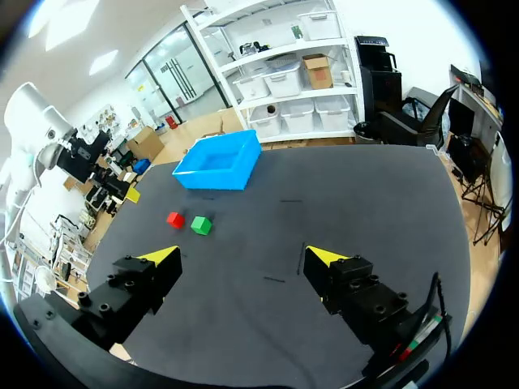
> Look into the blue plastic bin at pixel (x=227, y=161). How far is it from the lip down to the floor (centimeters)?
6.9 centimeters
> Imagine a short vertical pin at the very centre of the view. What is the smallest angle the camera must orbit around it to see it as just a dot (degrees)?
44°
